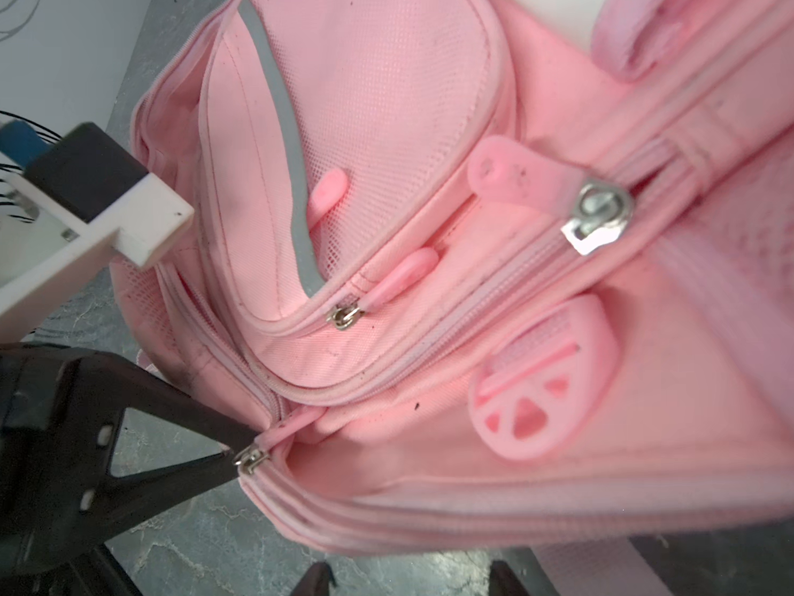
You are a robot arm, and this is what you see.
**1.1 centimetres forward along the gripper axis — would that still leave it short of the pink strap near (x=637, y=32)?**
Yes.

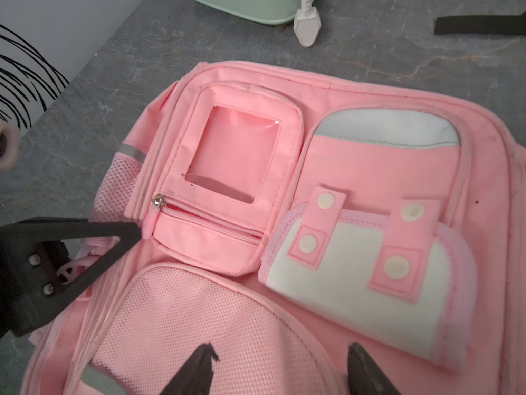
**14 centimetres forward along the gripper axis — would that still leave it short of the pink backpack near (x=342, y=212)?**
No.

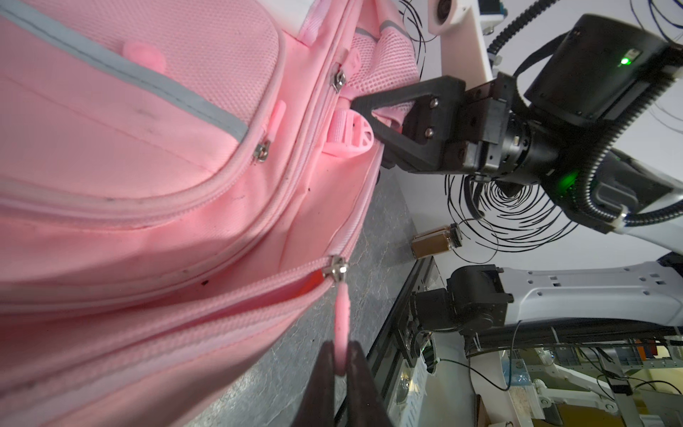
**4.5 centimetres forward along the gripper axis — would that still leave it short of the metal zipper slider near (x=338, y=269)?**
No.

